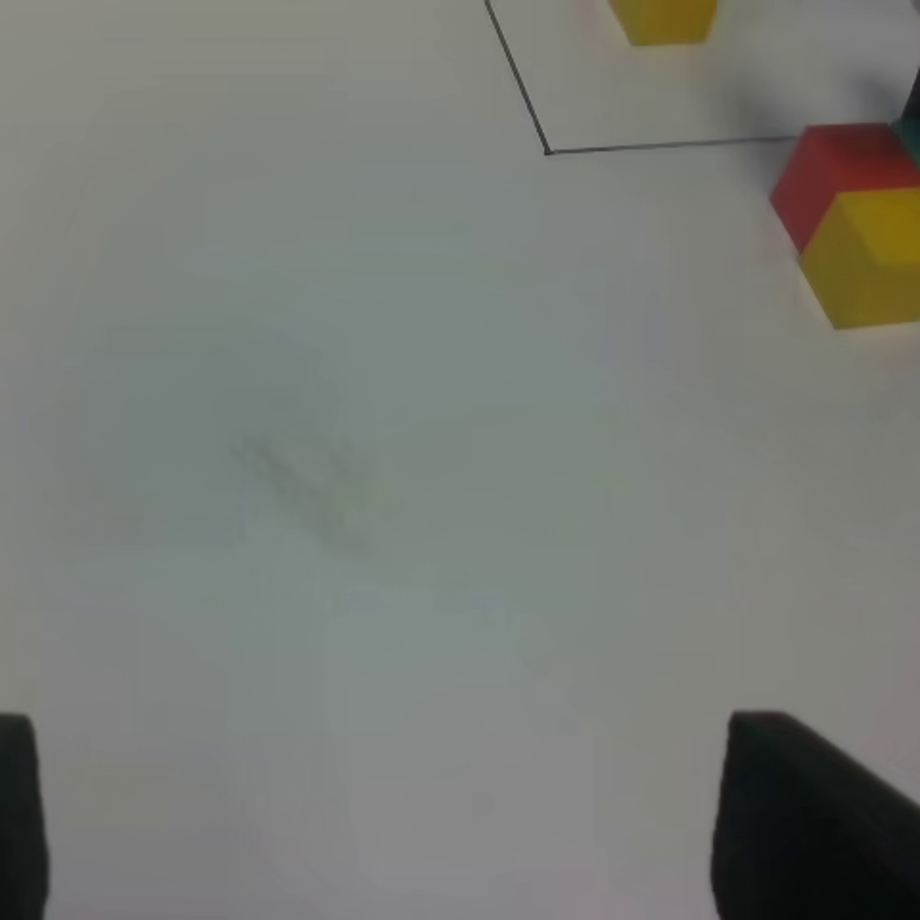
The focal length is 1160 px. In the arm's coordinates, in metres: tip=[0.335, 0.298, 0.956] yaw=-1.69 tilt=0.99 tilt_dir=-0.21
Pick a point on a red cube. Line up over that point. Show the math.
Red cube: pixel (836, 165)
Going straight down, the gripper lands: below the picture
Offset right in the picture ≈ 0.201 m
Offset up in the picture ≈ 0.292 m
Picture right, in the arm's axes = (cos(yaw), sin(yaw)) = (cos(-1.69), sin(-1.69)) = (-0.119, -0.993)
Picture up, in the arm's axes = (-sin(yaw), cos(yaw)) = (0.993, -0.119)
Move = offset right × picture right + offset up × picture up = 0.201 × (-0.119, -0.993) + 0.292 × (0.993, -0.119) = (0.266, -0.234) m
New position = tip + move = (0.335, 0.298) + (0.266, -0.234) = (0.601, 0.064) m
Distance to move = √(0.266² + (-0.234)²) = 0.354 m
Lined up before moving (within 0.02 m)? 0.354 ≥ 0.02, so no
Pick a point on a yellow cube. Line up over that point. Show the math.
Yellow cube: pixel (882, 252)
Going straight down, the gripper lands: below the picture
Offset right in the picture ≈ 0.210 m
Offset up in the picture ≈ 0.251 m
Picture right, in the arm's axes = (cos(yaw), sin(yaw)) = (cos(-1.69), sin(-1.69)) = (-0.119, -0.993)
Picture up, in the arm's axes = (-sin(yaw), cos(yaw)) = (0.993, -0.119)
Move = offset right × picture right + offset up × picture up = 0.210 × (-0.119, -0.993) + 0.251 × (0.993, -0.119) = (0.224, -0.238) m
New position = tip + move = (0.335, 0.298) + (0.224, -0.238) = (0.559, 0.060) m
Distance to move = √(0.224² + (-0.238)²) = 0.327 m
Lined up before moving (within 0.02 m)? 0.327 ≥ 0.02, so no
